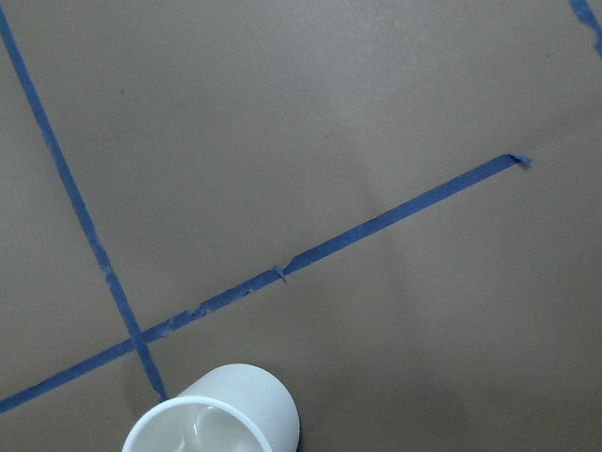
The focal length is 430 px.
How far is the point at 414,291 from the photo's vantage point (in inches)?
12.13

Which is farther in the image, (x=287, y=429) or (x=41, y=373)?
(x=41, y=373)

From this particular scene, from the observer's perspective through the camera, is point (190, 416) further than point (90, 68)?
No

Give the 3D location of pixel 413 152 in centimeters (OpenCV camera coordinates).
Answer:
(8.0, -5.2, 31.1)

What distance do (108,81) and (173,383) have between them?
9.68 inches

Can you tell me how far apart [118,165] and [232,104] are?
105 mm

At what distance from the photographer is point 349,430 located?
31.2cm

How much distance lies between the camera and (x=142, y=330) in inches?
13.41

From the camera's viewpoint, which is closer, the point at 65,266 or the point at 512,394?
the point at 512,394

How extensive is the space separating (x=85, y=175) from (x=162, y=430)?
0.207 metres

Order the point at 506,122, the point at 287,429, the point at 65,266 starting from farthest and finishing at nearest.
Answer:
the point at 65,266, the point at 506,122, the point at 287,429

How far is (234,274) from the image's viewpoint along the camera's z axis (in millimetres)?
330

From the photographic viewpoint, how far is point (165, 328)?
0.338 meters

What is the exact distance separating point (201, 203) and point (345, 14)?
17.8cm

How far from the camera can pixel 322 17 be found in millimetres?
325

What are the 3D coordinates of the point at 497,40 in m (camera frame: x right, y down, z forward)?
(0.136, -0.128, 0.304)

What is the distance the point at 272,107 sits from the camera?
329mm

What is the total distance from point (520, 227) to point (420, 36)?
152 mm

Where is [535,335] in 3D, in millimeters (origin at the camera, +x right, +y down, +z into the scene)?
(158, 75, 294)

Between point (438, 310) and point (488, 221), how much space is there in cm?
7.1

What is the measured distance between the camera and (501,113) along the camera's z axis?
302mm

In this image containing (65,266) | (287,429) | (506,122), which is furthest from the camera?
(65,266)

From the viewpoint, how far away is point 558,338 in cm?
29.2
